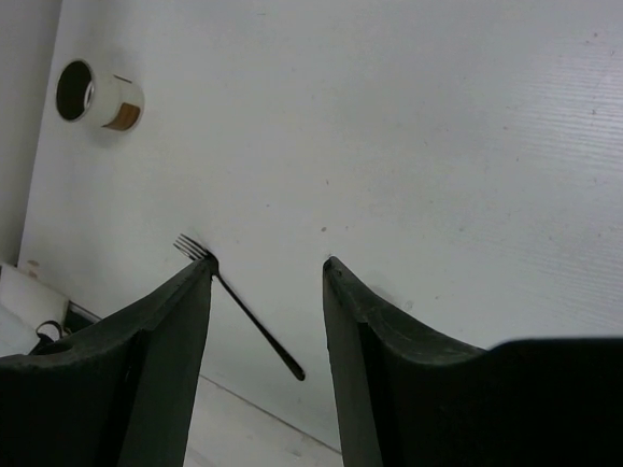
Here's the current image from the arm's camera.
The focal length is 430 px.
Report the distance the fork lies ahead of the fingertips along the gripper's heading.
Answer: 8.7 inches.
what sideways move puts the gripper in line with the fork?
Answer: Left: 4.3 inches.
